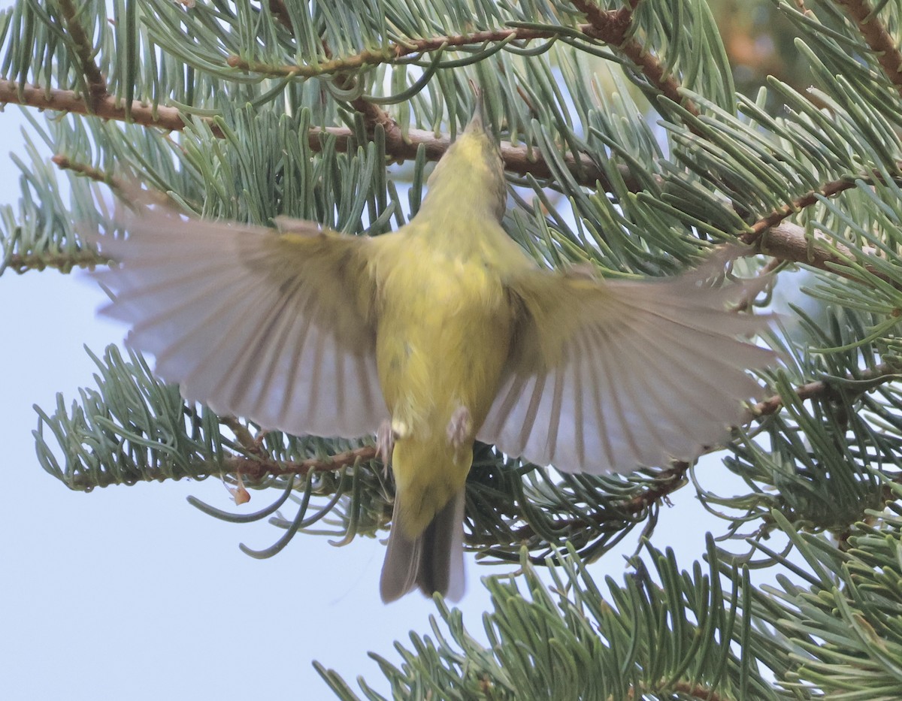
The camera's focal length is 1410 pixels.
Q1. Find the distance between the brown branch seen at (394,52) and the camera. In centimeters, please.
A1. 33.2 cm

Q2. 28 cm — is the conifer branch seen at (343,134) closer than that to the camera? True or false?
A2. false

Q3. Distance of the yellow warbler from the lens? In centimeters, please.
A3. 38.6 cm

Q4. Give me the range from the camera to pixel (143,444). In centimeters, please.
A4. 38.7 cm

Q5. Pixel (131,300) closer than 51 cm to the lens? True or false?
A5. true

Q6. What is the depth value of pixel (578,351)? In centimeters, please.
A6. 39.8 cm

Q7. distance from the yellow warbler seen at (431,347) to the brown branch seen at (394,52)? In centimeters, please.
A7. 8.8 cm

